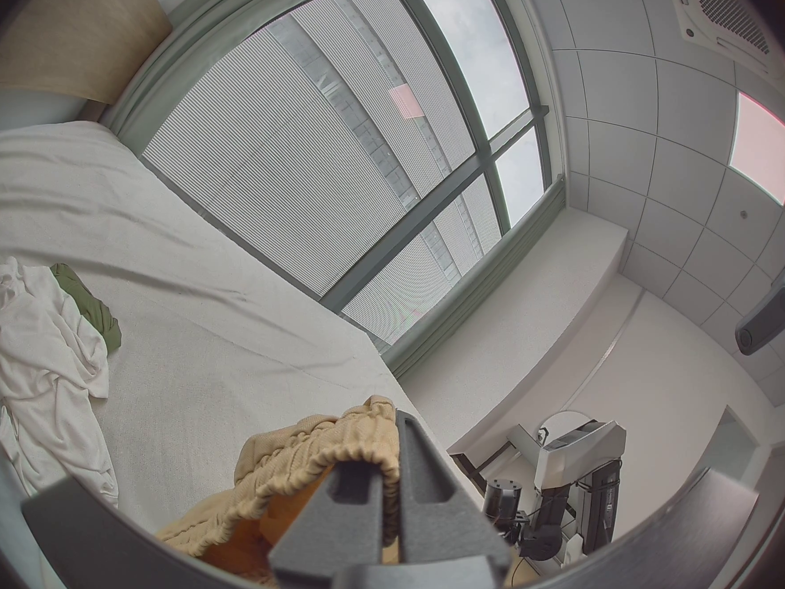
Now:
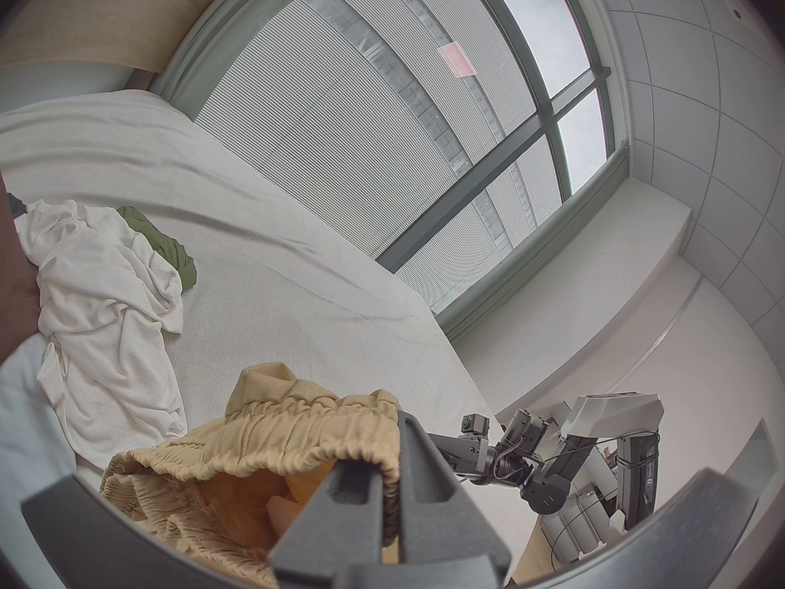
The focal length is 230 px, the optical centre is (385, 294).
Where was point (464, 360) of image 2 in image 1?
[413, 397]
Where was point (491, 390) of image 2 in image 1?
[442, 424]
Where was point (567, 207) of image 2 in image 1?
[508, 238]
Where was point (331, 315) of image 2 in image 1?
[259, 369]
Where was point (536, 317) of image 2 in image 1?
[482, 346]
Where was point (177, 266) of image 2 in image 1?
[102, 331]
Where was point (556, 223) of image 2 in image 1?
[498, 254]
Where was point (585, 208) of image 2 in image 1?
[525, 238]
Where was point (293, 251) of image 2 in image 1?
[223, 302]
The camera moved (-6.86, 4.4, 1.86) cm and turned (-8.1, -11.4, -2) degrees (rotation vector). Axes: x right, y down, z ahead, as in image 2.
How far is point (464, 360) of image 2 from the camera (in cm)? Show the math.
Match in image 1: (413, 397)
Lens distortion: small
With the camera's turn undone = (413, 397) rotated by (8.1, 11.4, 2) degrees = (455, 365)
Parallax in x = 455 - 464 = -9 px, too small to triangulate
Depth by eye ≈ 195.9 cm
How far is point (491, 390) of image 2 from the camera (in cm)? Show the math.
Match in image 1: (442, 424)
Lens distortion: too large to triangulate
Depth by eye ≈ 173.2 cm
